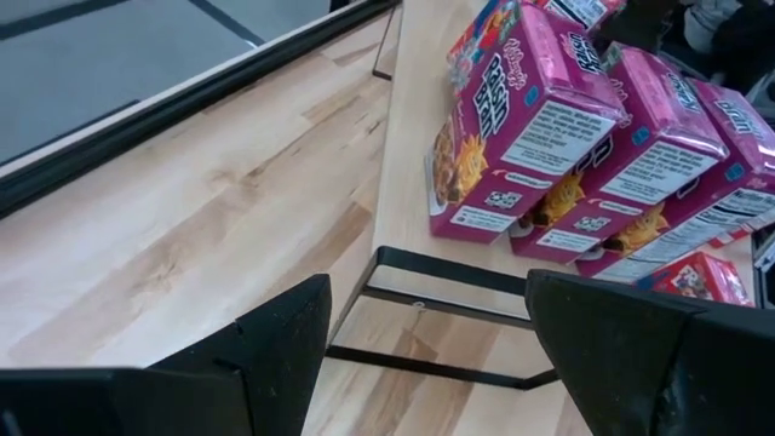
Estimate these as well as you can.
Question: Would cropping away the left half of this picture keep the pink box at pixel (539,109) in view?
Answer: yes

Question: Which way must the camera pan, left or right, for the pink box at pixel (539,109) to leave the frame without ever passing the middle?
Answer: left

